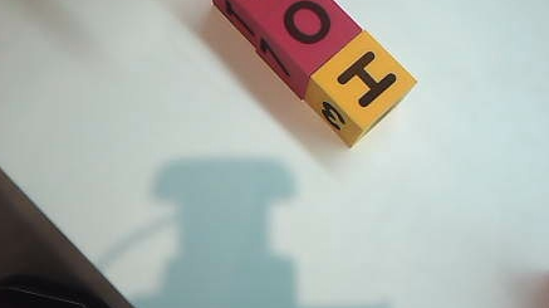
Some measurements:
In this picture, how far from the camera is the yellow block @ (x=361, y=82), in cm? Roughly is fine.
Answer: Roughly 35 cm.
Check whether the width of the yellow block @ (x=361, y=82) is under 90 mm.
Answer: Yes.
